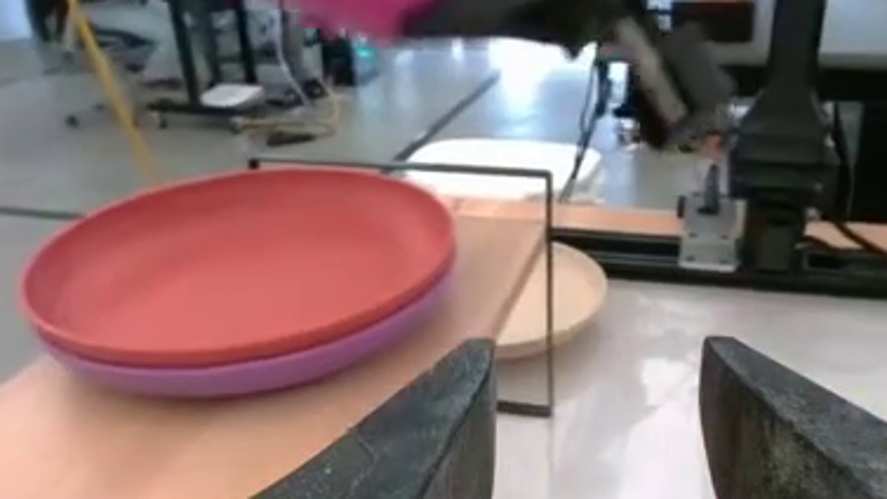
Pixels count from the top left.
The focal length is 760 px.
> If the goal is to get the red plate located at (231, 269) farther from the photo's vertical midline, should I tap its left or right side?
Right.
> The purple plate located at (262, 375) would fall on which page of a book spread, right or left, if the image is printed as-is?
Left.
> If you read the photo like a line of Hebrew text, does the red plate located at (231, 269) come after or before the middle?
After.
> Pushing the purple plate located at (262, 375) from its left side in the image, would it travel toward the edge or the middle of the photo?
The middle.
